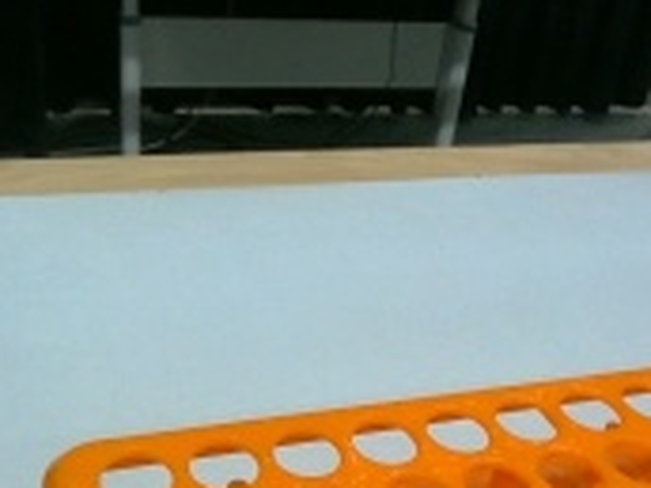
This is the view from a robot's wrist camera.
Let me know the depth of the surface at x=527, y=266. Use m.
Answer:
0.431 metres or so.
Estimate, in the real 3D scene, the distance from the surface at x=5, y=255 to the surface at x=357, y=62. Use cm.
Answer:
Somewhere around 159.0 centimetres.
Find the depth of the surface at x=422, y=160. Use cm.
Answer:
About 59.5 centimetres.
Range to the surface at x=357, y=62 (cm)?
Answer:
189.4 centimetres.
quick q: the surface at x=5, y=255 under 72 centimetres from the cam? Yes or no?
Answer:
yes
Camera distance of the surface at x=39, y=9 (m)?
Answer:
Looks like 1.565 metres.
